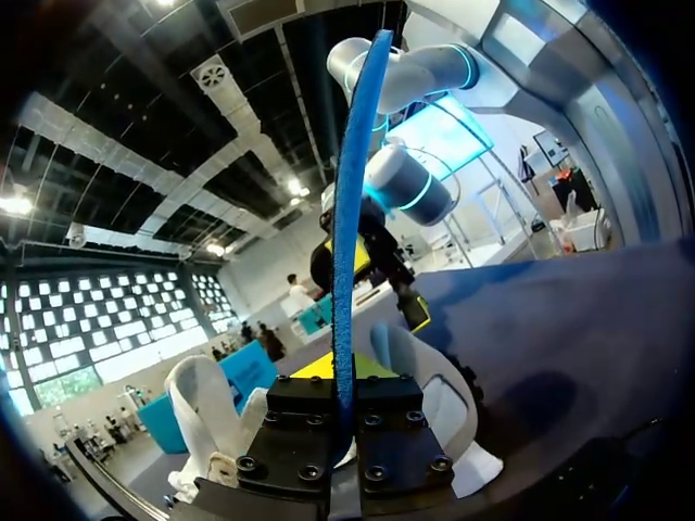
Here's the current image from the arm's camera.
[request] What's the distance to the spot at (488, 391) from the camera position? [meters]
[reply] 0.150 m.
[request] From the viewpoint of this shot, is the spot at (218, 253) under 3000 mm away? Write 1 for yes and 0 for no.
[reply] 0
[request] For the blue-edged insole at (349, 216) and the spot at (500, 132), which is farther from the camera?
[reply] The spot at (500, 132).
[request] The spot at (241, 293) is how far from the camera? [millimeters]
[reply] 6887 mm.
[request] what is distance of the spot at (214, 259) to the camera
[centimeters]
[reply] 701.0 cm.
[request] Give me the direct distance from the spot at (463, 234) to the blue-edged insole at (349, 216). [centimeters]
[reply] 433.5 cm.
